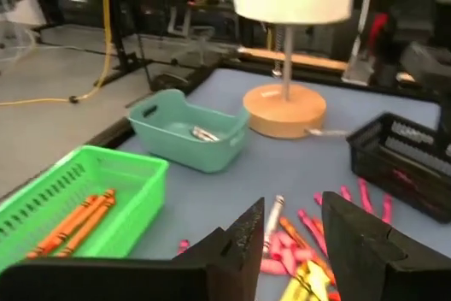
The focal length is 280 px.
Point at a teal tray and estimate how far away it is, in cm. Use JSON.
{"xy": [190, 128], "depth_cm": 44.4}
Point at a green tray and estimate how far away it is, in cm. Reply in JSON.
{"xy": [71, 205], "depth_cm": 30.3}
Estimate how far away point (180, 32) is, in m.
2.815
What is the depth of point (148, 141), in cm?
37.5
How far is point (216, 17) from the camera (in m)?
2.997
